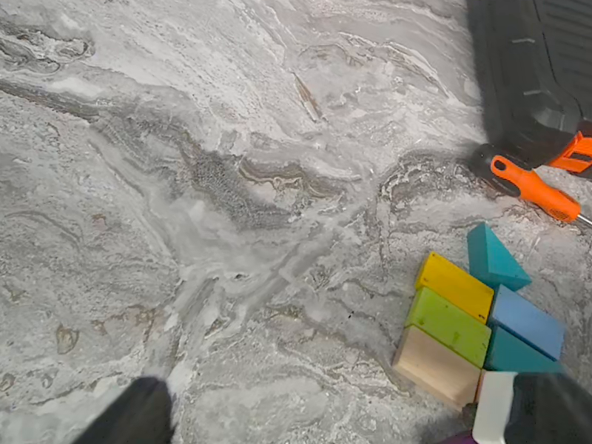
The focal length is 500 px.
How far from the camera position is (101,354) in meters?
0.343

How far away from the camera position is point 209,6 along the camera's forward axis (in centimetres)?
46.2

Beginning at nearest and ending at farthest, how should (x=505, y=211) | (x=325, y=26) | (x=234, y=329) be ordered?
(x=234, y=329), (x=505, y=211), (x=325, y=26)

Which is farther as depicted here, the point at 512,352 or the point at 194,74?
the point at 194,74

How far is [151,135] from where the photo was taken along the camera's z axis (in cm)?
40.2

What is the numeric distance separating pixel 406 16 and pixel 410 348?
1.090 ft

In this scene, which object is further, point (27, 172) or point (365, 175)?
point (365, 175)

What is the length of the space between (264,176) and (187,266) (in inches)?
3.48

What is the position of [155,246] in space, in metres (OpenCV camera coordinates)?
(-0.096, 0.013, 0.372)

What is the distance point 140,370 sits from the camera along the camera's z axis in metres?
0.344

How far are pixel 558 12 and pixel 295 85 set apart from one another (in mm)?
281

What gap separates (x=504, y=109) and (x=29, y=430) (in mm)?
409

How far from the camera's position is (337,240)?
0.402 meters

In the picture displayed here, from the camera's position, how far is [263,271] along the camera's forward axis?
15.02 inches

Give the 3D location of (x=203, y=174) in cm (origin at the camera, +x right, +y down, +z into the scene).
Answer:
(-7.0, -3.8, 39.9)

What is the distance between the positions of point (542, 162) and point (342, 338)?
0.241 m

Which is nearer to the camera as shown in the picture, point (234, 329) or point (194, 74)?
point (234, 329)

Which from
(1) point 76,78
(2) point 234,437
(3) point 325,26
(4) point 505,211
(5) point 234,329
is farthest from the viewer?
(3) point 325,26

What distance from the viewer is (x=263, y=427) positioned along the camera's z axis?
34.5 centimetres

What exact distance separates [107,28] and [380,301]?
1.029ft

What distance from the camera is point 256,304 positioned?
1.221 ft

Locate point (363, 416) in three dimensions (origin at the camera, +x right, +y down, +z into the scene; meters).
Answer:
(0.048, 0.120, 0.360)

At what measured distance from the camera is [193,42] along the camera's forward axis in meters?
0.443
